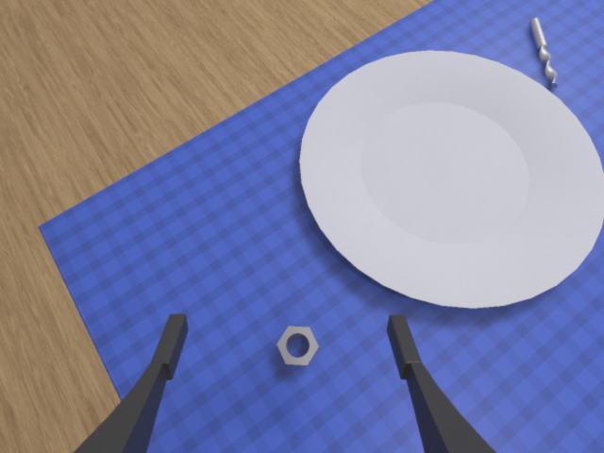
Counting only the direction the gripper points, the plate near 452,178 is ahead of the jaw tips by 174 mm.
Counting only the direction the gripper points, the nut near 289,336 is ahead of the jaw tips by 68 mm.
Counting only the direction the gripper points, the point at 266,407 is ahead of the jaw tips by 40 mm.
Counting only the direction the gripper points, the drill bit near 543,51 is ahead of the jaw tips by 282 mm.
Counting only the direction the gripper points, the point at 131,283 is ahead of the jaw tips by 116 mm.
